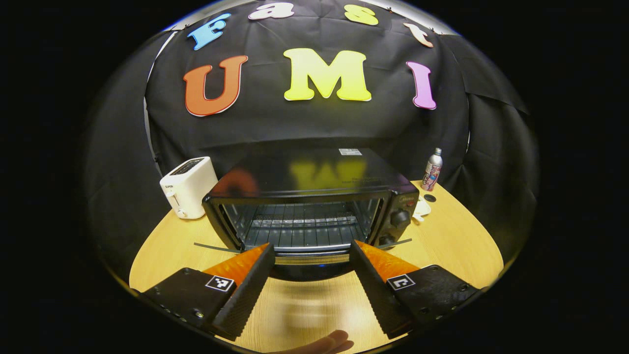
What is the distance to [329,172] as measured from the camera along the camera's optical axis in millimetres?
242

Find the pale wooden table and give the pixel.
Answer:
[452, 241]

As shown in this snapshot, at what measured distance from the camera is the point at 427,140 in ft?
1.885

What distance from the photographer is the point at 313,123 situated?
53.5cm

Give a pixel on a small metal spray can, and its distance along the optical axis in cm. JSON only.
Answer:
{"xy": [433, 169], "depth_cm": 43.5}

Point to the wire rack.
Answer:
(302,228)

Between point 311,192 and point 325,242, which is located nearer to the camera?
point 311,192

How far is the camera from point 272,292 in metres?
0.208

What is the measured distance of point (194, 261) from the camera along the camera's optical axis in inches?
9.29

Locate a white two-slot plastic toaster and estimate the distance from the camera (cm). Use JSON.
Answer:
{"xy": [188, 187], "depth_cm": 32.7}

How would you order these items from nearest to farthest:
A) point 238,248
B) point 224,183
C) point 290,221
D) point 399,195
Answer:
1. point 399,195
2. point 224,183
3. point 238,248
4. point 290,221

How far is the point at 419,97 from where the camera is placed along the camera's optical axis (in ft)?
1.524

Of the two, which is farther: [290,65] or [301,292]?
[290,65]

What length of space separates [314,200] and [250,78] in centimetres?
56.0

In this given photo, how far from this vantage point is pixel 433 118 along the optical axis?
20.32 inches

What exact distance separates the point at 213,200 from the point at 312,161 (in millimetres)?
185

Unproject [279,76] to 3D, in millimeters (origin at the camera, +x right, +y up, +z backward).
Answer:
(-122, 427, -443)

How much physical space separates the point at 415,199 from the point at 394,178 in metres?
0.050

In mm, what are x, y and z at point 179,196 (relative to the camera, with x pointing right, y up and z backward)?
(-362, -50, -309)

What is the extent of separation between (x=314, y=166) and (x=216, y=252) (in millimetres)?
313

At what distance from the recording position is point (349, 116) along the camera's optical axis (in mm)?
532

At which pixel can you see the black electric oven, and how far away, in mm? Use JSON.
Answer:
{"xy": [314, 196], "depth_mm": 187}
